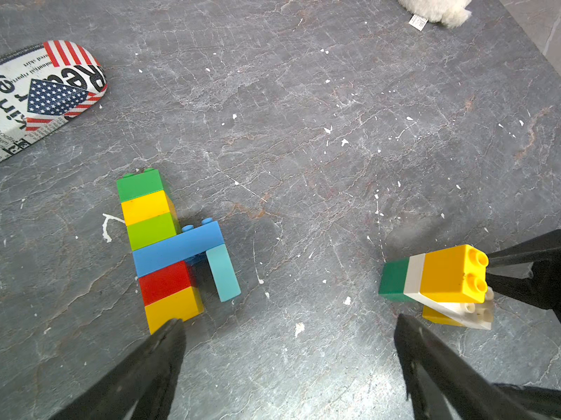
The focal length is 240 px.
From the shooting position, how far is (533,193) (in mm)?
303

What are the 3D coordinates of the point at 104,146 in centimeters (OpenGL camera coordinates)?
(-16.9, 5.8, -23.2)

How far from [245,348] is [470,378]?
0.556 feet

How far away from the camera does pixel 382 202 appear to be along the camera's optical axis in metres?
0.261

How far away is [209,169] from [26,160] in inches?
6.13

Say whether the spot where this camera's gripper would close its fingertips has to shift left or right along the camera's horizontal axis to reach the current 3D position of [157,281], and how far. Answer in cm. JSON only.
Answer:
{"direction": "left", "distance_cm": 9.2}

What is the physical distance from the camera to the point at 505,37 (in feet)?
1.373

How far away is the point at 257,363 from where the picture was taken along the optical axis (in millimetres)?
196

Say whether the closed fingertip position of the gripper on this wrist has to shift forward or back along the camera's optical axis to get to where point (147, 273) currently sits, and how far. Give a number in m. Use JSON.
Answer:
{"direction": "forward", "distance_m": 0.079}

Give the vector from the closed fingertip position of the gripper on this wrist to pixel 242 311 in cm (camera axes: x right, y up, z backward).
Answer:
(-3.7, -3.4, -10.9)

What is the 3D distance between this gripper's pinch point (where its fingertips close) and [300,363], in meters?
0.127

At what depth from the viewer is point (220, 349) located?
0.195 m

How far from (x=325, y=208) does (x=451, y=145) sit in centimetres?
21.0

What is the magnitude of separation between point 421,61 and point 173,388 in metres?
0.466

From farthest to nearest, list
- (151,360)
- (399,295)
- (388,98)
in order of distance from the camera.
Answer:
(388,98) → (399,295) → (151,360)

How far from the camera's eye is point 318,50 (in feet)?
1.056

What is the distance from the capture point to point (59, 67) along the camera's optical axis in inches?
8.37

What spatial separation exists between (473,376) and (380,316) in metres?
0.173

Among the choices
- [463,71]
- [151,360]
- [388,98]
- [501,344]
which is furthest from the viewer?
[463,71]

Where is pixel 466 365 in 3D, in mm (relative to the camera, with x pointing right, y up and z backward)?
(53, -41, -66)

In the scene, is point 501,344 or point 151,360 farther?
point 501,344

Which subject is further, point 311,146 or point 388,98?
point 388,98

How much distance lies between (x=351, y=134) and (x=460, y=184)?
0.498 feet

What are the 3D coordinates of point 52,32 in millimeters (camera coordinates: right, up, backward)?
(-250, 184, -263)

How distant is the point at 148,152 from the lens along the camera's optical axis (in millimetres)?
237

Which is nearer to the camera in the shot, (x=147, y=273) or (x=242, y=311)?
(x=147, y=273)

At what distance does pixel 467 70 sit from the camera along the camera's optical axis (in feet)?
1.195
